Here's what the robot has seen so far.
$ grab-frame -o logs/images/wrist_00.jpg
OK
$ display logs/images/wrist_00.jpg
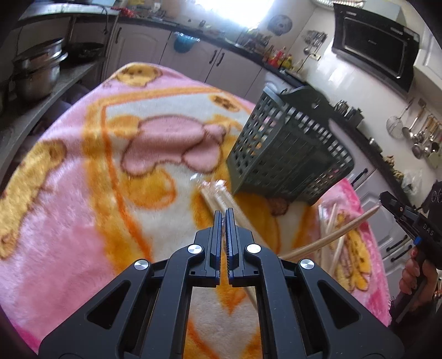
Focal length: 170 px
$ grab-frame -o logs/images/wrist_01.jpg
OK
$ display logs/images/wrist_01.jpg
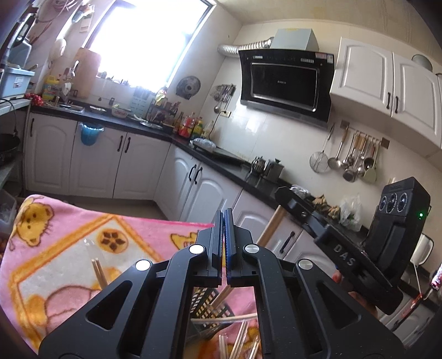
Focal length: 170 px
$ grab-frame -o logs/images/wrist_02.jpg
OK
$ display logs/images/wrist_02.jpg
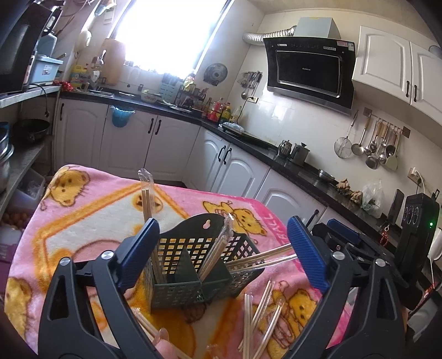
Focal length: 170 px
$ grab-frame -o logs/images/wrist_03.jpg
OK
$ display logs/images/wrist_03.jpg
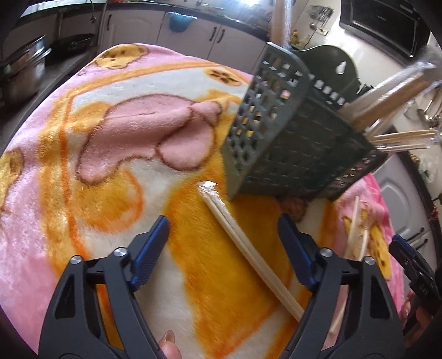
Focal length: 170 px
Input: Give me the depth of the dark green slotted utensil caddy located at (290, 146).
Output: I'd say 10.8 centimeters.
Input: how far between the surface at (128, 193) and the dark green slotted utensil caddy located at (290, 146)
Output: 12.3 centimeters or so.
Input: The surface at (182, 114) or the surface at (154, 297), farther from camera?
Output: It would be the surface at (182, 114).
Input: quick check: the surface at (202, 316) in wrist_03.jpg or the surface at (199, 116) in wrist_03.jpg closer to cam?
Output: The surface at (202, 316) in wrist_03.jpg is nearer.
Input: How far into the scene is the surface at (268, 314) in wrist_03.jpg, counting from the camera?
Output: 9.6 centimeters from the camera.
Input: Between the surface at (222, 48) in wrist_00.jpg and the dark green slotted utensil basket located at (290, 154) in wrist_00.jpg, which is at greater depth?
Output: It's the surface at (222, 48) in wrist_00.jpg.
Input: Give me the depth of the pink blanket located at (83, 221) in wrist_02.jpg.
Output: Around 27.6 centimeters.
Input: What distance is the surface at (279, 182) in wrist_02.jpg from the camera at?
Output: It's 88.1 centimeters away.
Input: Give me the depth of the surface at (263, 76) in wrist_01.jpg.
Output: 128.0 centimeters.
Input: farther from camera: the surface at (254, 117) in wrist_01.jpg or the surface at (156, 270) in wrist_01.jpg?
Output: It's the surface at (254, 117) in wrist_01.jpg.
